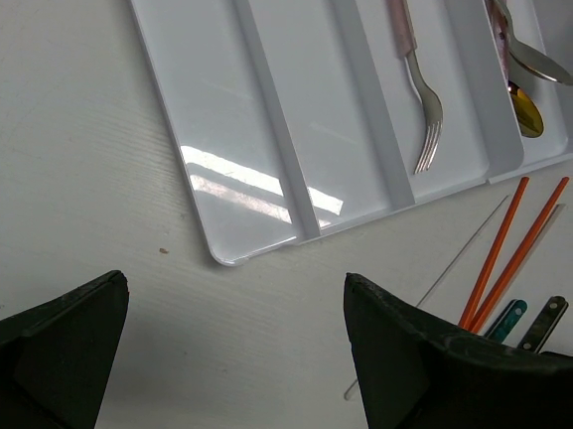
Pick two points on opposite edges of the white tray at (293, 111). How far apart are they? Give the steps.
Real size ≈ 26.8 cm
Edge pixels: (173, 133), (491, 32)
Size in pixels = √((491 - 173)² + (133 - 32)²) = 334 px
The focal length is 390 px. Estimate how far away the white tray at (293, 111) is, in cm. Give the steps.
Depth = focal length × real size / size in pixels = 390 × 26.8 / 334 = 31.3 cm
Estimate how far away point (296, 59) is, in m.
0.31
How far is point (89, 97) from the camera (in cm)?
28.6
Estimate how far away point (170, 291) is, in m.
0.30
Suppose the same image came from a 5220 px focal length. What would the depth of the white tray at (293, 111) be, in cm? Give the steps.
Depth = focal length × real size / size in pixels = 5220 × 26.8 / 334 = 418.9 cm
